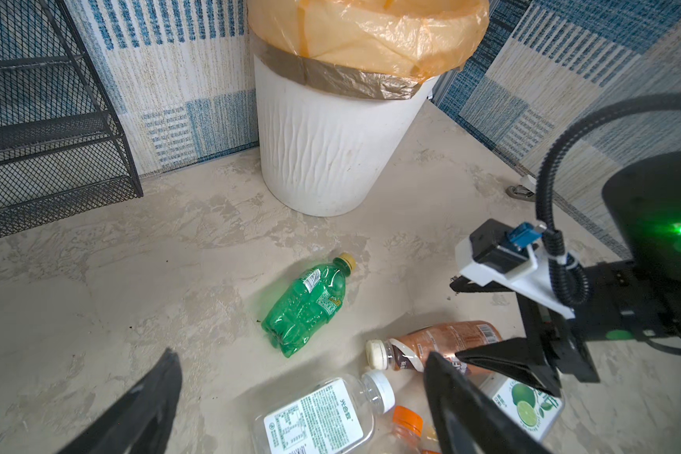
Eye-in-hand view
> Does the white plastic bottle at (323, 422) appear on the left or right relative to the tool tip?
right
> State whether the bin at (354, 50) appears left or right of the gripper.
right
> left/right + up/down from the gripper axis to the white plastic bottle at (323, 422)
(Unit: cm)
right: 2.4 centimetres, down: 21.6 centimetres
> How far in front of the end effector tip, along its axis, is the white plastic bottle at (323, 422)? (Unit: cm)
9.1 centimetres
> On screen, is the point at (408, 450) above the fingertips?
no
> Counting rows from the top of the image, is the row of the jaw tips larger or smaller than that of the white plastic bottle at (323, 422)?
smaller
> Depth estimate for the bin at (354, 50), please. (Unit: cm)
23.3 centimetres
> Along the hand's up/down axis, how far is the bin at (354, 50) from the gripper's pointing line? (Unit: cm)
up: 10.4 centimetres
